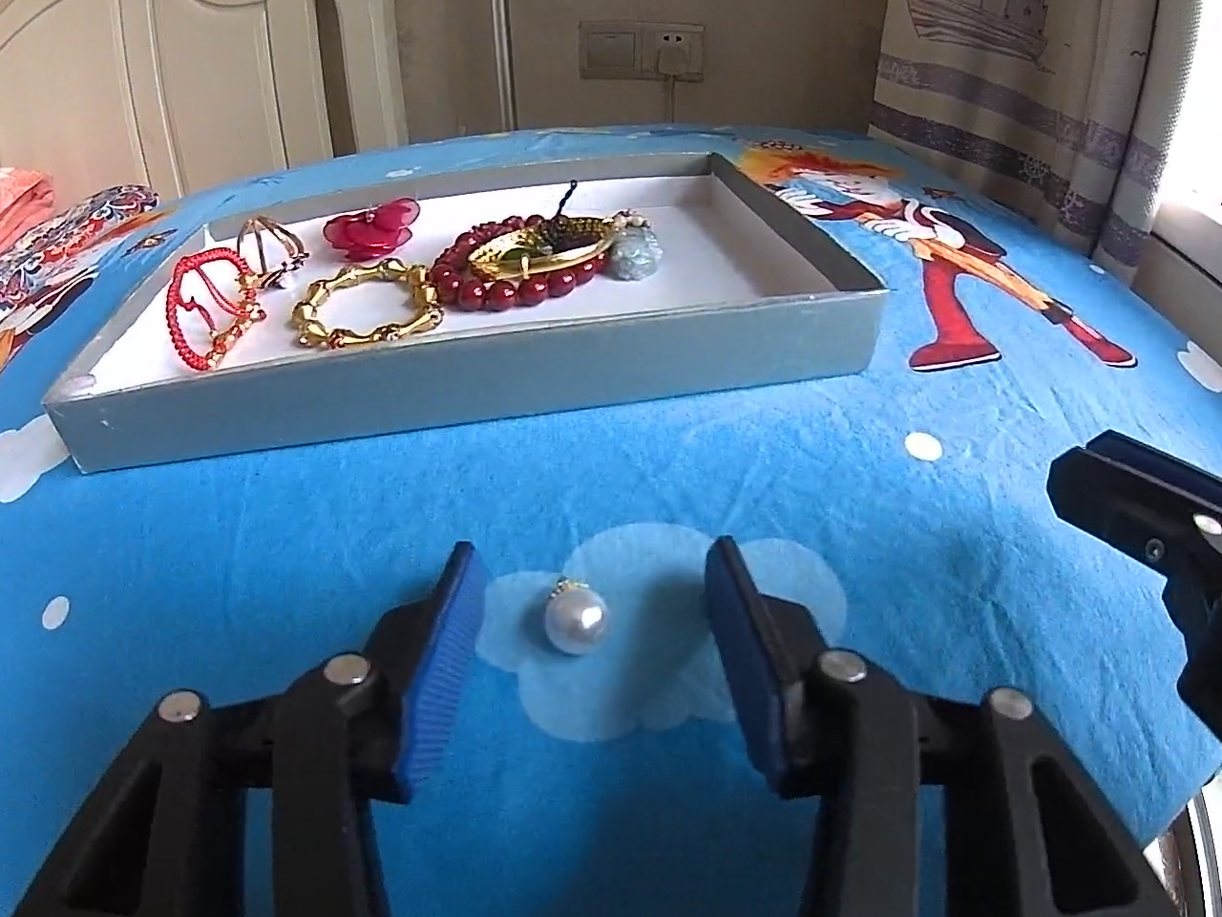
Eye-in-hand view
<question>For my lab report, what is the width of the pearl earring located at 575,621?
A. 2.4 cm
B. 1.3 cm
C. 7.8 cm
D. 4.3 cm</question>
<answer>B</answer>
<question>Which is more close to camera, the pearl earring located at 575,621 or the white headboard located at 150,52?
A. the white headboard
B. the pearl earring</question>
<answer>B</answer>
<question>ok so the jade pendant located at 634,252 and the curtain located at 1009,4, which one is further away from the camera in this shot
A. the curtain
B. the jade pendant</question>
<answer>A</answer>
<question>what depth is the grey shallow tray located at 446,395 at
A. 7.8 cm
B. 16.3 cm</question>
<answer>B</answer>
